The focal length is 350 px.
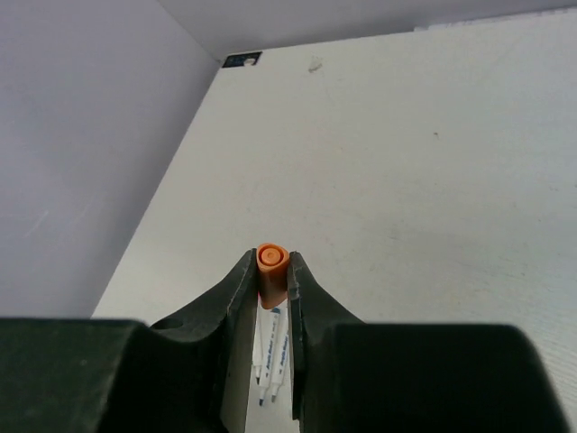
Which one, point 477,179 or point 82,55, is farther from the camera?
point 82,55

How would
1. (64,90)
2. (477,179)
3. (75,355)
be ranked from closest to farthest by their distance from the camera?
1. (75,355)
2. (477,179)
3. (64,90)

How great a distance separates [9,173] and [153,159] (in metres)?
0.25

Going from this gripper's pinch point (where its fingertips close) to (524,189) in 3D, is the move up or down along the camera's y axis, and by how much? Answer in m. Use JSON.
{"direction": "up", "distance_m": 0.048}

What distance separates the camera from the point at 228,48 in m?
0.75

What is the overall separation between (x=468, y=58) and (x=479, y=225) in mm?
228

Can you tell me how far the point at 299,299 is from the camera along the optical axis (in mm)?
95

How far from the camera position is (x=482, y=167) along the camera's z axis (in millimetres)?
381

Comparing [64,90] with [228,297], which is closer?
[228,297]

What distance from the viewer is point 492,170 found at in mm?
374

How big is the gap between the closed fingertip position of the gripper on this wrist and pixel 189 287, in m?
0.44

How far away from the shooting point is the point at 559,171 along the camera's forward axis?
0.34m

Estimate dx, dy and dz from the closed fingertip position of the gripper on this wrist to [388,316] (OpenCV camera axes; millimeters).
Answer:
(112, 84, 225)

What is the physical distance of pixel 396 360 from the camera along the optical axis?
0.106 ft

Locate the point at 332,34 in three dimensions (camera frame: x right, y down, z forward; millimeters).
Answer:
(74, -319, 598)

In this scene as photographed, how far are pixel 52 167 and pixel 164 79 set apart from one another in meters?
0.28

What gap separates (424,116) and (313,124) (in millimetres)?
168

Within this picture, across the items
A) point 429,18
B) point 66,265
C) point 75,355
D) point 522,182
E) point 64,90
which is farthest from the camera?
point 66,265

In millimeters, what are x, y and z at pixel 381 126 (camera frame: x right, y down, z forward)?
(125, -128, 474)

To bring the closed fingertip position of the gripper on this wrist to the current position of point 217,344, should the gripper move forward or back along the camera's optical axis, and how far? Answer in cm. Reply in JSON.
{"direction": "back", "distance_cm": 8.6}

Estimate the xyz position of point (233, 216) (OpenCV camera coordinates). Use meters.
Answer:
(-0.089, -0.009, 0.563)

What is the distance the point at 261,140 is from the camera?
0.60 m

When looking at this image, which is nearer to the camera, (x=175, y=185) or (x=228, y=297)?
(x=228, y=297)

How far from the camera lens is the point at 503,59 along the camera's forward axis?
16.37 inches

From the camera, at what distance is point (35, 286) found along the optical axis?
63.2cm

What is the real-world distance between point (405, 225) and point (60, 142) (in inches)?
23.27
